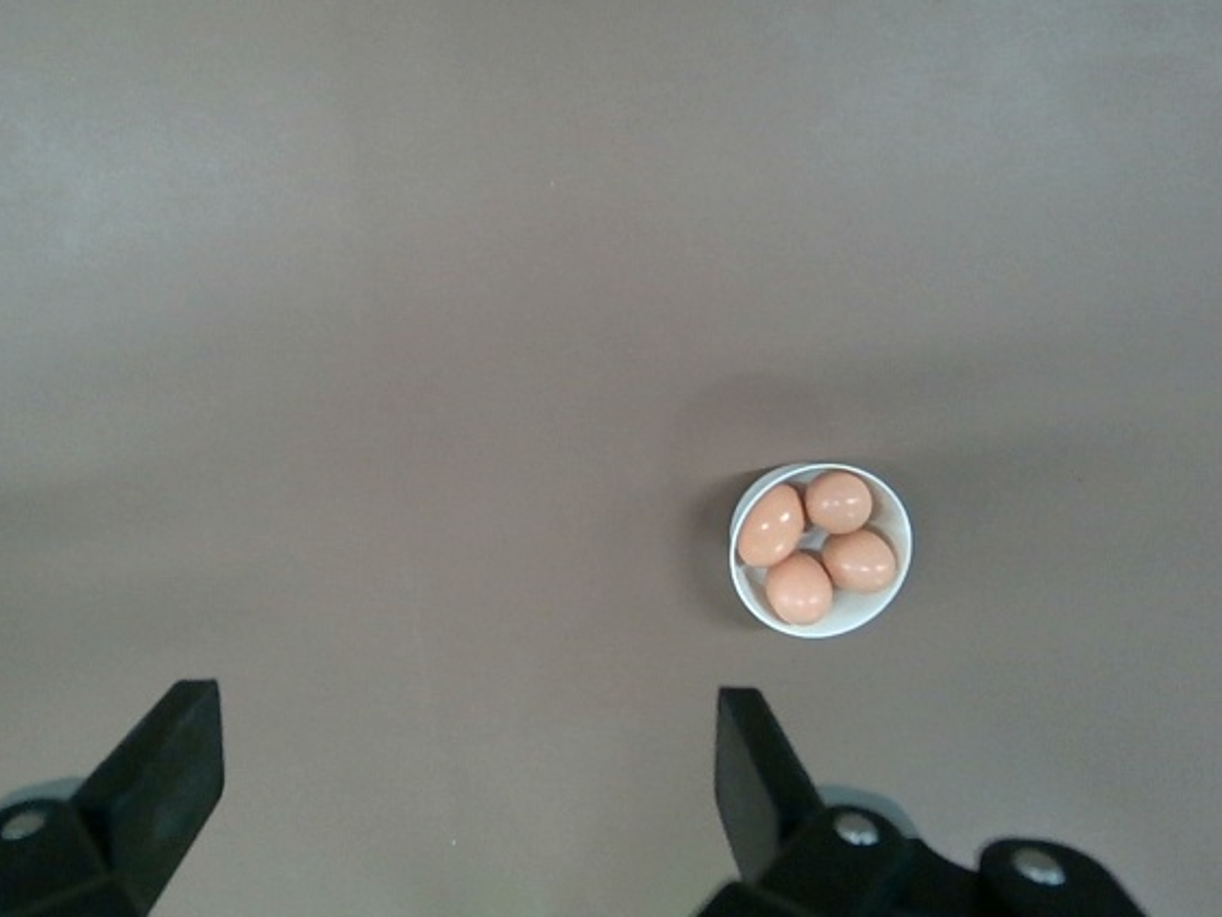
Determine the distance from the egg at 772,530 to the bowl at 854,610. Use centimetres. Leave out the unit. 8.4
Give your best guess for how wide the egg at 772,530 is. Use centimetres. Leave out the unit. 3.8
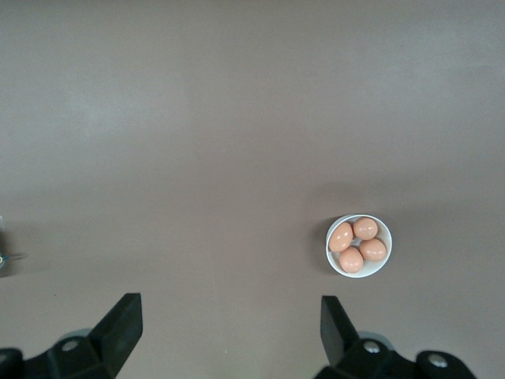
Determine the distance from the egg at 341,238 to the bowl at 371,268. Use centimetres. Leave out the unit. 8.4
